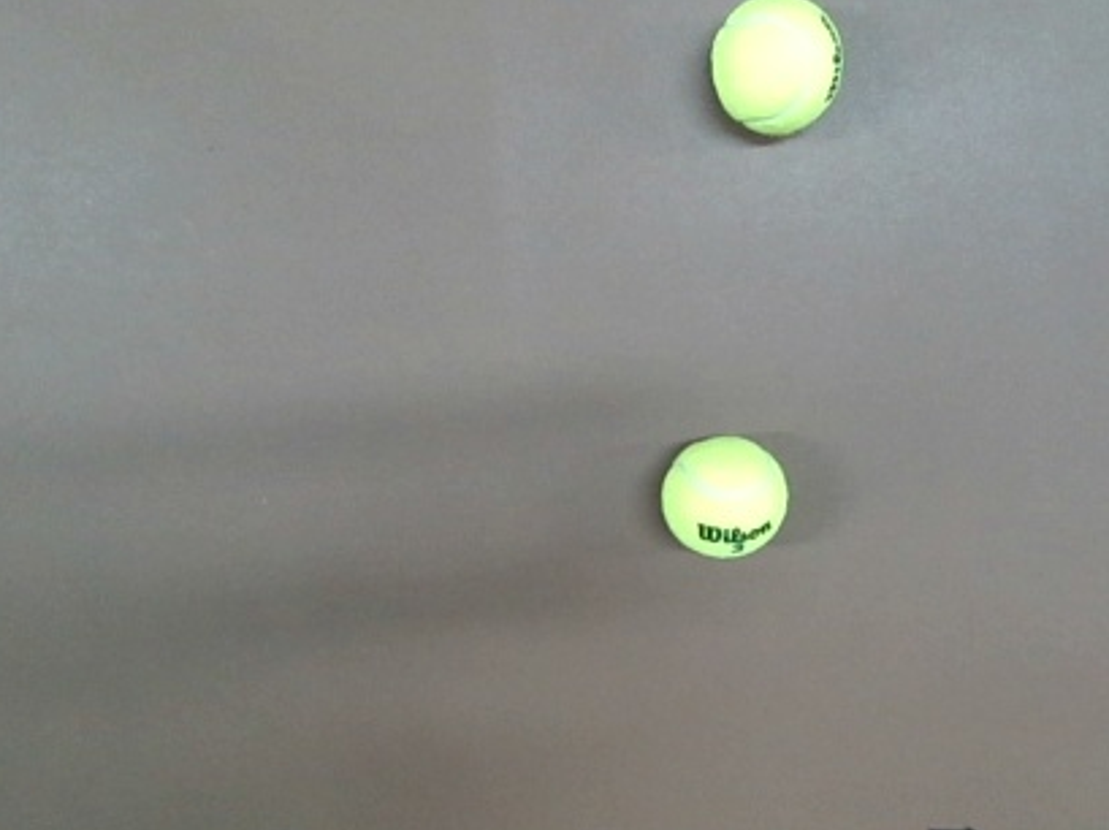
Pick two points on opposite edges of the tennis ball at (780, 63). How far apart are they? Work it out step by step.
Actual size ~ 6.5 cm
Endpoints: (711, 63), (841, 63)
Apparent size = 841 - 711 = 130 px
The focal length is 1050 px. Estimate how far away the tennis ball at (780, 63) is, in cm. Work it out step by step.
Depth = focal length * actual size / apparent size = 1050 * 6.5 / 130 = 52.5 cm
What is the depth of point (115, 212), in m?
0.59
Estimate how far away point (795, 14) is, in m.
0.51
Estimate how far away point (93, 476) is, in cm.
61.9
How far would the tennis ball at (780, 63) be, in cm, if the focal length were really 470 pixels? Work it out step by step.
Depth = focal length * actual size / apparent size = 470 * 6.5 / 130 = 23.5 cm
